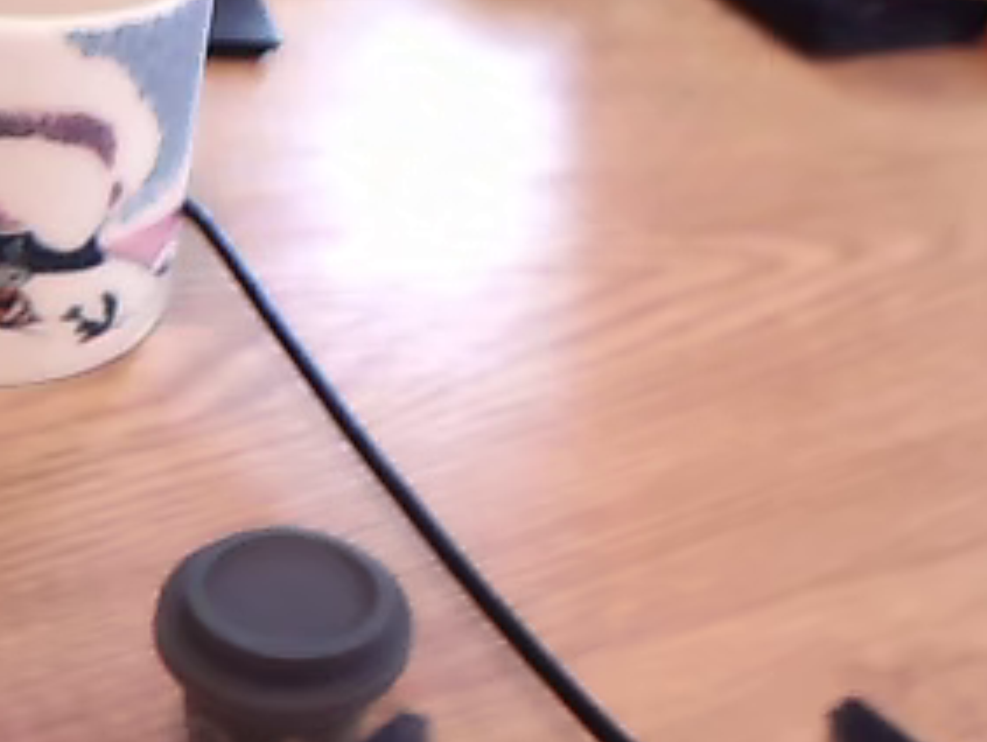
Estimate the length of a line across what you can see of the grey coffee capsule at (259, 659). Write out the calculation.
Real size ≈ 3.4 cm
Opposite edges: (182, 718), (384, 566)
Size in pixels = √((384 − 182)² + (718 − 566)²) = 253 px
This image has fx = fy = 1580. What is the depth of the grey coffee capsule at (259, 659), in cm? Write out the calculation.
Depth = focal length × real size / size in pixels = 1580 × 3.4 / 253 = 21.2 cm
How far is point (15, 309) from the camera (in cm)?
29.1
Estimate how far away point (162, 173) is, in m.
0.298
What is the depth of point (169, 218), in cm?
31.2
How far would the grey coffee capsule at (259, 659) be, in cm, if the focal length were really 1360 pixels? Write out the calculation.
Depth = focal length × real size / size in pixels = 1360 × 3.4 / 253 = 18.3 cm
